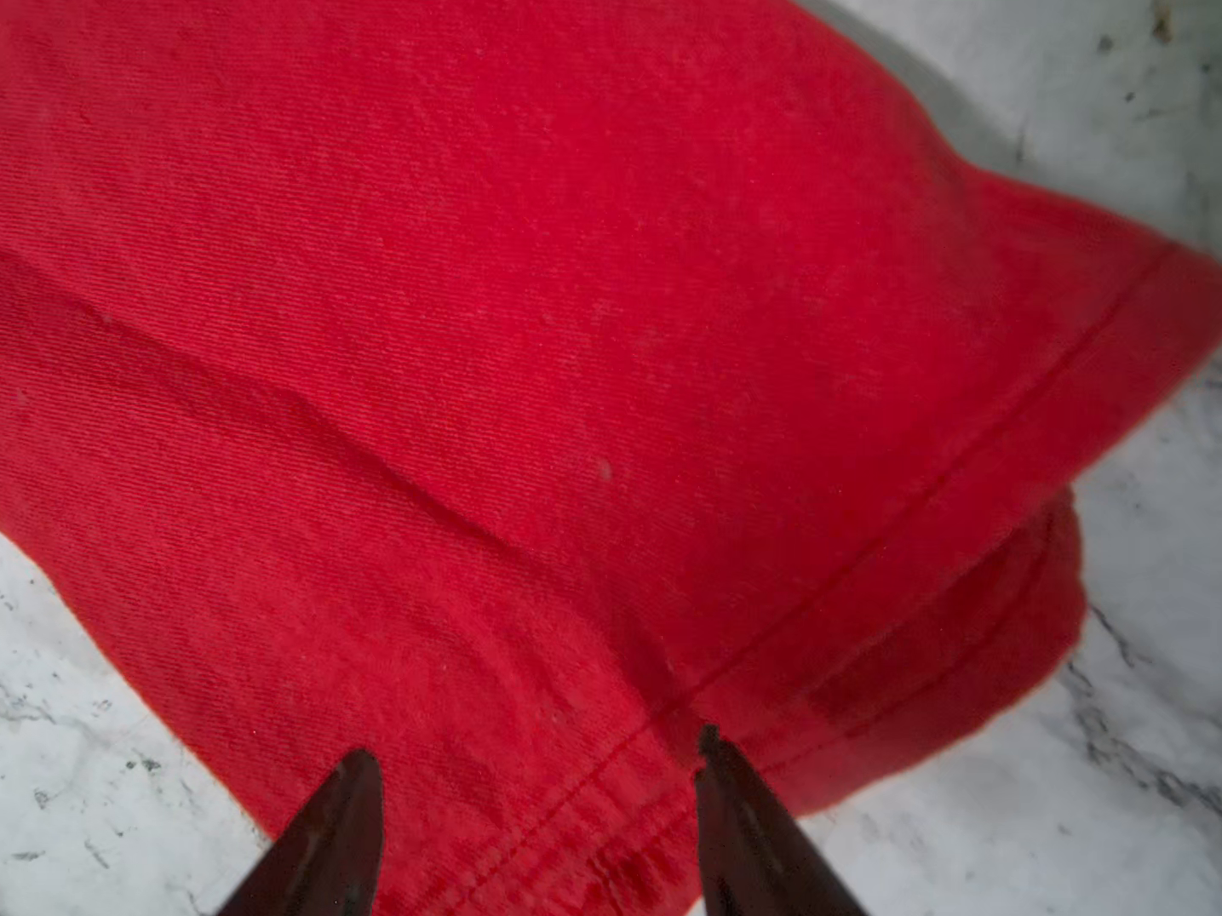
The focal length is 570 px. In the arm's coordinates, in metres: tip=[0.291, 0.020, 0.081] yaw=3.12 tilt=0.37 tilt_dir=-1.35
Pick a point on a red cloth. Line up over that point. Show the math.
Red cloth: pixel (501, 367)
Spot straight below the gripper: (557, 657)
Gap right in the picture ≈ -0.015 m
Gap up in the picture ≈ 0.068 m
Picture right, in the arm's axes = (cos(yaw), sin(yaw)) = (cos(3.12), sin(3.12)) = (-1.000, 0.022)
Picture up, in the arm's axes = (-sin(yaw), cos(yaw)) = (-0.022, -1.000)
Move = gap right × picture right + gap up × picture up = -0.015 × (-1.000, 0.022) + 0.068 × (-0.022, -1.000) = (0.014, -0.068) m
Target = tip + move = (0.291, 0.020) + (0.014, -0.068) = (0.305, -0.048) m
Length of the move = √(0.014² + (-0.068)²) = 0.069 m
Lined up before moving (within 0.02 m)? 0.069 ≥ 0.02, so no
